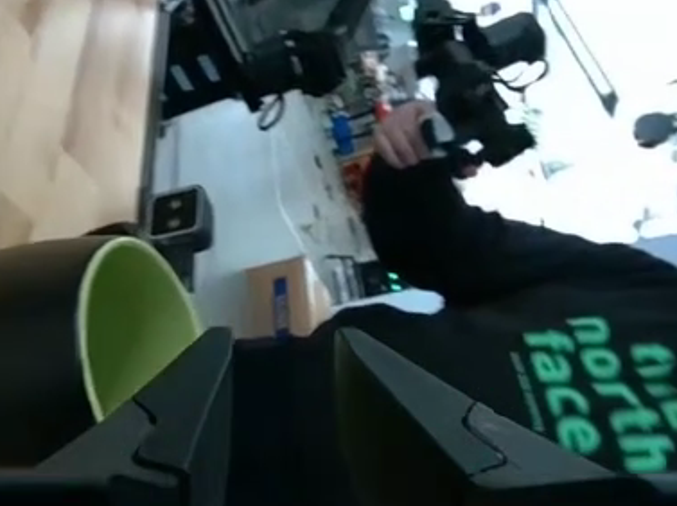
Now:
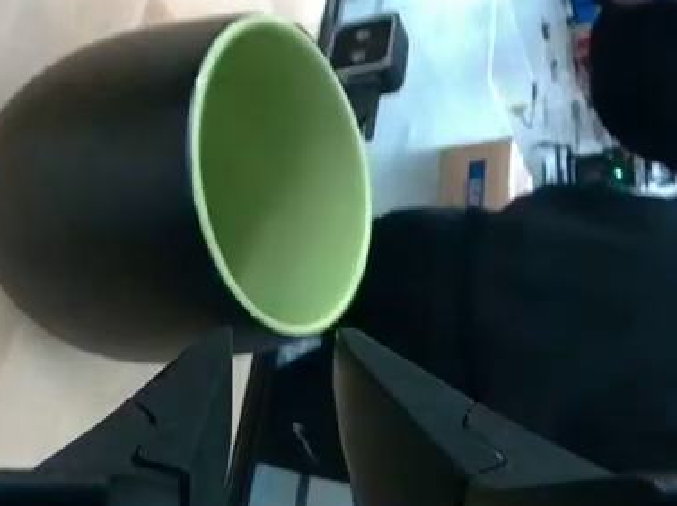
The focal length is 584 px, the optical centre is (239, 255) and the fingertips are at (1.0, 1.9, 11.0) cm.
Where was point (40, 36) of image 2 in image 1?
out of view
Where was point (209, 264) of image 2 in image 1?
[90, 418]
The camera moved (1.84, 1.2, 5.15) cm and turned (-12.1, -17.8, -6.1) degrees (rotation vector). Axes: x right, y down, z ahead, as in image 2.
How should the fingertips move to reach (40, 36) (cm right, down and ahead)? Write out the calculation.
Match in image 1: out of view, so can't triangulate
Depth by eye ≈ 22.9 cm
Right of the camera = (x − centre x) × depth ÷ focal length = (40 − 239) × 22.9 ÷ 584 = -7.8 cm
Down from the camera = (y − centre y) × depth ÷ focal length = (36 − 255) × 22.9 ÷ 584 = -8.6 cm
From the fingertips = (right, down, depth) − fingertips = (-7.8, -8.6, 22.9) − (1.0, 1.9, 11.0) = (-8.8, -10.5, 11.9) cm
If I closed now, would that point be between the fingertips? no
